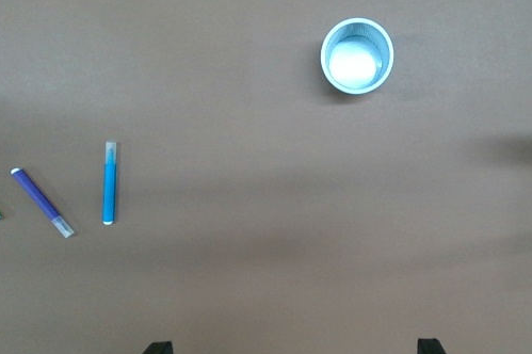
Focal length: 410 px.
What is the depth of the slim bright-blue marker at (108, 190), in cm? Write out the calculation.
Actual size ≈ 12.9 cm
Edge pixels: (108, 224), (110, 142)
Size in the image = √((110 - 108)² + (224 - 142)²) = 82 px
Distance = focal length · actual size / size in the image = 410 · 12.9 / 82 = 64.5 cm
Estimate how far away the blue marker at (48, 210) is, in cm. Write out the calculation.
Actual size ≈ 13.0 cm
Edge pixels: (14, 169), (70, 235)
Size in the image = √((70 - 14)² + (235 - 169)²) = 87 px
Distance = focal length · actual size / size in the image = 410 · 13.0 / 87 = 61.3 cm
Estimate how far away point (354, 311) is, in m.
0.677
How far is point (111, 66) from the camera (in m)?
0.608
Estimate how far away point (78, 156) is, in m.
0.638
